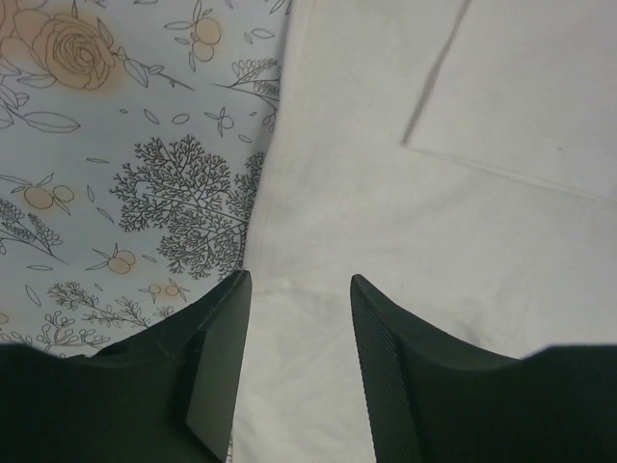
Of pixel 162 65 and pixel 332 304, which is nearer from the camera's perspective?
pixel 162 65

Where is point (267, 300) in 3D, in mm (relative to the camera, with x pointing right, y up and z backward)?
(-20, -38, -222)

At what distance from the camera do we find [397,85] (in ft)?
0.569

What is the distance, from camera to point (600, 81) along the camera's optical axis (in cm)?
19.1

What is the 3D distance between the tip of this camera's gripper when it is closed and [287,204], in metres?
0.055

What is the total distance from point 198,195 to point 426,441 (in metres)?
0.149

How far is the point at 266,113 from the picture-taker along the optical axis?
0.170m

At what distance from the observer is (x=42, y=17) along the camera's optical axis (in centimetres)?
13.9

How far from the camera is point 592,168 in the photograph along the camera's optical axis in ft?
0.699

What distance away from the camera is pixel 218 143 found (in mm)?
173

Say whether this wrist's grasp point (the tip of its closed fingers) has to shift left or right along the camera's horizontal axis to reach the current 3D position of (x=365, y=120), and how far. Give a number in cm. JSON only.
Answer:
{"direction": "right", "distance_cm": 3.2}

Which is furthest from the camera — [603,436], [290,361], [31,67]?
[290,361]

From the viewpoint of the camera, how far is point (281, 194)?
0.624ft

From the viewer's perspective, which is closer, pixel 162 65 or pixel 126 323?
pixel 162 65

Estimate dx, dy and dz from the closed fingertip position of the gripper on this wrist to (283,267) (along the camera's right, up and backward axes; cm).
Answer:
(-0.8, 0.0, -6.3)

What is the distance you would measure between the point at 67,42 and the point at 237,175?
84 mm

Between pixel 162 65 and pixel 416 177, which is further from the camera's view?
pixel 416 177

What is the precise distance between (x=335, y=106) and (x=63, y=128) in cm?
11.9

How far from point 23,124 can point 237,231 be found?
10.2cm

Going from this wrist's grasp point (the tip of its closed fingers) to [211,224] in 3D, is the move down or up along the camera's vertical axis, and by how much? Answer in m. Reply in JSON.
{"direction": "up", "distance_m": 0.023}

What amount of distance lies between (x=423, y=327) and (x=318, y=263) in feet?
0.417

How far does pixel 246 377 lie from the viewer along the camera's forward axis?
0.823 feet

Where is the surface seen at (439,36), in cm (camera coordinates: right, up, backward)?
(6.1, 8.8, -16.6)

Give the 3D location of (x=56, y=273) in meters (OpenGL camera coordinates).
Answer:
(-0.124, -0.019, -0.190)

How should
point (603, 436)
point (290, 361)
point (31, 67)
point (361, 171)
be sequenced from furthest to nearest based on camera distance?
point (290, 361) > point (361, 171) > point (31, 67) > point (603, 436)

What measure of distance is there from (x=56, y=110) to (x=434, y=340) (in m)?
0.167

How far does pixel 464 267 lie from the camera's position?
23.6 centimetres
